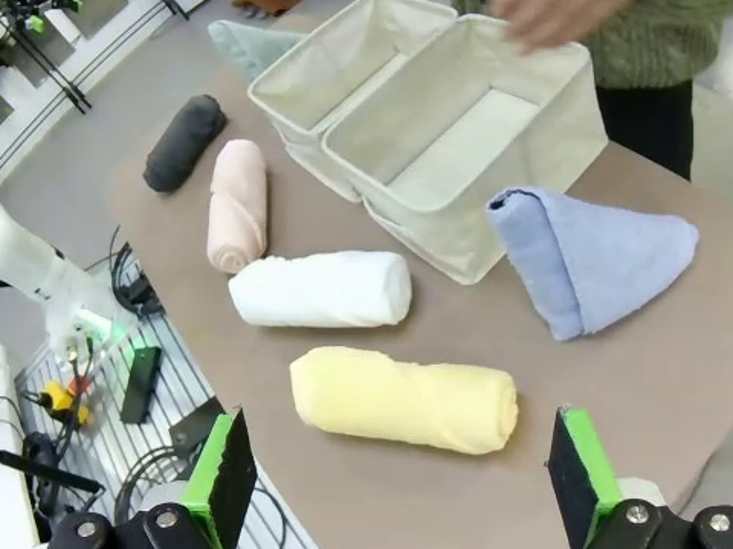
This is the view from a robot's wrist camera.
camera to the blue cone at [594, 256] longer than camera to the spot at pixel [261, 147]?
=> no
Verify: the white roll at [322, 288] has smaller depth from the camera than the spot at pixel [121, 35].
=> yes
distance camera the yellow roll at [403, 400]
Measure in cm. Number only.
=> 51.6
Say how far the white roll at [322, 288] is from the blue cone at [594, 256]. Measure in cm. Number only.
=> 30.2
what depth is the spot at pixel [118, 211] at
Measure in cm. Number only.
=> 104.6
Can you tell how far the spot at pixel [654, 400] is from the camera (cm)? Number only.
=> 48.1
